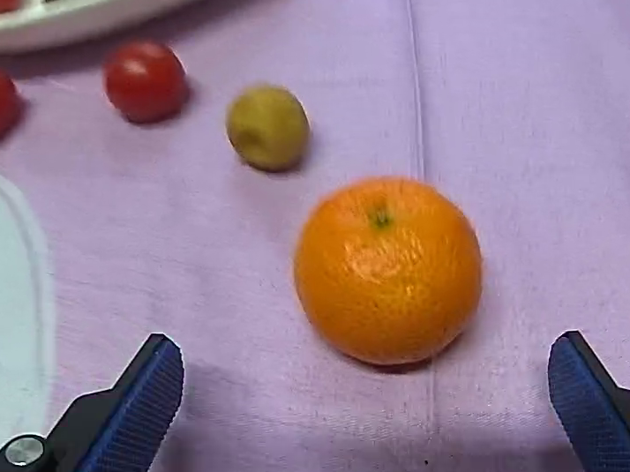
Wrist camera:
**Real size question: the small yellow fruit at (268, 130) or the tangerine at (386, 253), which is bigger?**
the tangerine

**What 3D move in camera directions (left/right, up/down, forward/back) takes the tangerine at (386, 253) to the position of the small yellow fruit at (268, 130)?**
3.4 centimetres to the left, 3.2 centimetres up and 4.7 centimetres forward

